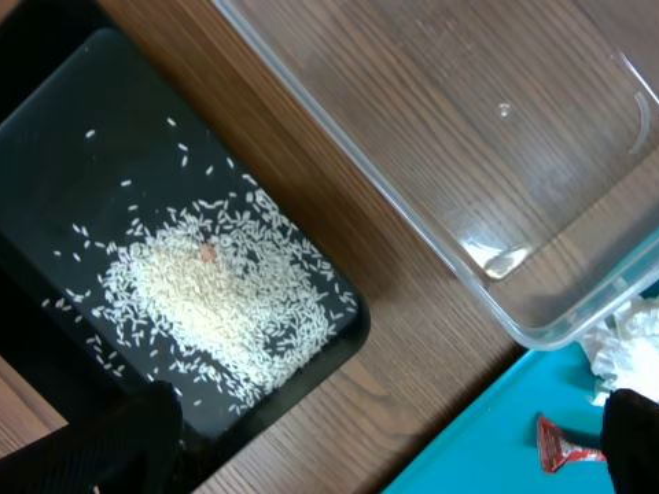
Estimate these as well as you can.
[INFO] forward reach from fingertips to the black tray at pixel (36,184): 0.208 m.
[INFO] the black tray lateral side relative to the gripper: Left.
